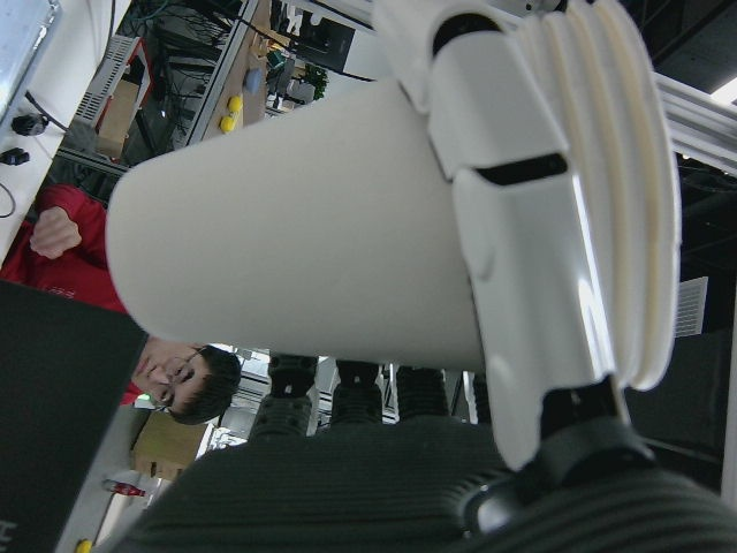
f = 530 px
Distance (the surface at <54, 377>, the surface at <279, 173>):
20.5 inches.
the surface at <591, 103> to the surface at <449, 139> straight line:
1.1 inches.
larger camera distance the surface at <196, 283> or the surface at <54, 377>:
The surface at <54, 377>.
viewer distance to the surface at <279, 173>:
4.6 inches.
